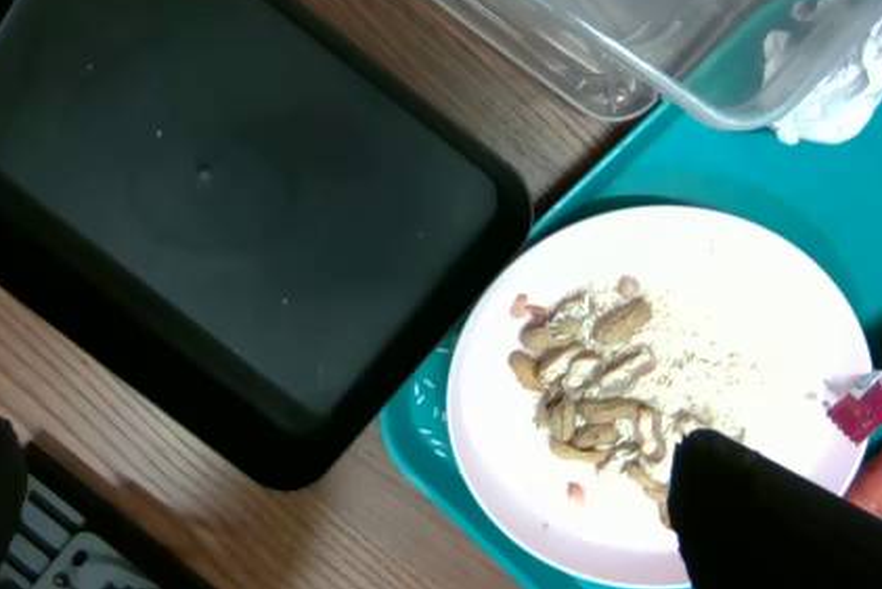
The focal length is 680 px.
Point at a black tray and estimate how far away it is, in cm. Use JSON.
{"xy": [183, 170], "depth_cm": 33.5}
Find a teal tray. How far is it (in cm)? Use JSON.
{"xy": [876, 202], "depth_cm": 30.3}
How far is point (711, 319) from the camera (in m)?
0.31
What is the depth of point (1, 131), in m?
0.34
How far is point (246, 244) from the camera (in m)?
0.34
